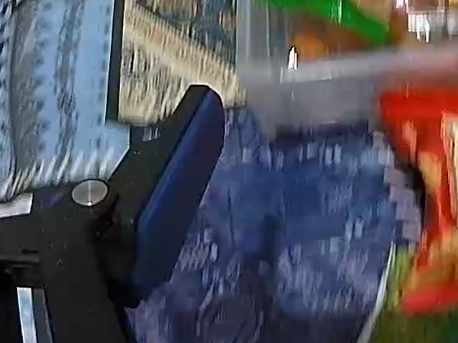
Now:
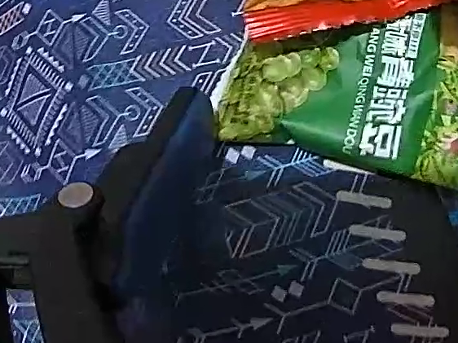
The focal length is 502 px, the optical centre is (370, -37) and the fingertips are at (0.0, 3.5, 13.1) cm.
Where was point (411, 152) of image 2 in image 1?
out of view
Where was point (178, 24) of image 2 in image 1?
[345, 281]
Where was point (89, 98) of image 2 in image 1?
[279, 328]
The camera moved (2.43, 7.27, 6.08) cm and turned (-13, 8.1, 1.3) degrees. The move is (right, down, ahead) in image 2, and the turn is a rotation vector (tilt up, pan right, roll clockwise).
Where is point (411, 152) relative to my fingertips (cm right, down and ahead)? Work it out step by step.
Same point in image 1: out of view, so can't triangulate
Depth ~ 12.4 cm
Right of the camera ~ 1.1 cm
Down from the camera ~ 4.9 cm
Offset = (right, down, depth) - fingertips = (1.1, 4.9, 12.4) - (0.0, 3.5, 13.1) = (1.1, 1.4, -0.7) cm
Between the fingers? maybe
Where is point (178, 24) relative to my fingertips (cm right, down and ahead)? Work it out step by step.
Same point in image 1: (345, 281)
Lens distortion: too large to triangulate
Depth ~ 14.9 cm
Right of the camera ~ -6.0 cm
Down from the camera ~ 1.9 cm
Offset = (right, down, depth) - fingertips = (-6.0, 1.9, 14.9) - (0.0, 3.5, 13.1) = (-6.0, -1.6, 1.8) cm
Between the fingers? no
